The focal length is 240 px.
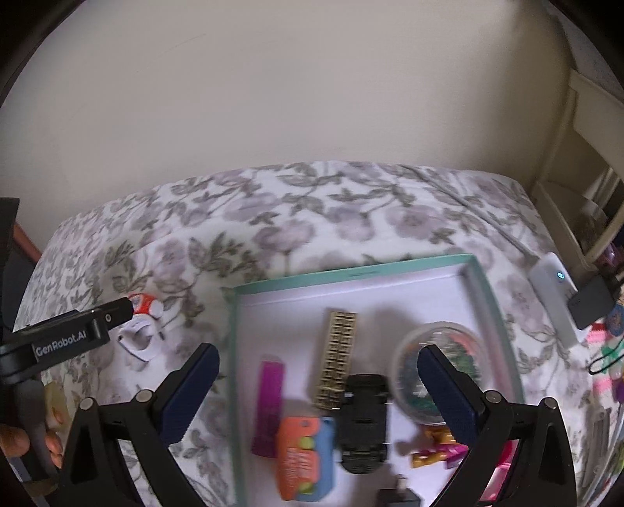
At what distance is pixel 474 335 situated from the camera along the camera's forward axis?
13.0cm

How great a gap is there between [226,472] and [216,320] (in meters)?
0.14

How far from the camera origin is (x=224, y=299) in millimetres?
229

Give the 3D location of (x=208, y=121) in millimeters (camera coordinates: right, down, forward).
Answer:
(-173, -246, 297)

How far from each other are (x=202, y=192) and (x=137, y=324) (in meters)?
0.23

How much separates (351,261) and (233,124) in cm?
28.4

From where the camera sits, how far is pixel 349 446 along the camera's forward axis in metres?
0.13

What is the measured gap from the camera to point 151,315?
0.21 m

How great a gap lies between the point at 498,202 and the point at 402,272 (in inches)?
9.21

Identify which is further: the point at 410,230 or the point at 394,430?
the point at 410,230

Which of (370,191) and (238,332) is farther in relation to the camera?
(370,191)

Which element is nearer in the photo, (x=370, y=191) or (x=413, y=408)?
(x=413, y=408)

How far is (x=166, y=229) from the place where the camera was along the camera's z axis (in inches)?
11.86

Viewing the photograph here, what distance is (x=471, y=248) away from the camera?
234 millimetres

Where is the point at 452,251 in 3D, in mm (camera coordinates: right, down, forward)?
(150, -26, 234)

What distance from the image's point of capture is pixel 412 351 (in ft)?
0.46

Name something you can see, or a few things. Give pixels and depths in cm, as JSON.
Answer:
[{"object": "teal-rimmed tray", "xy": [488, 296], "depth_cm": 17.8}]

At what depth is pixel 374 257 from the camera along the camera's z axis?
0.24m
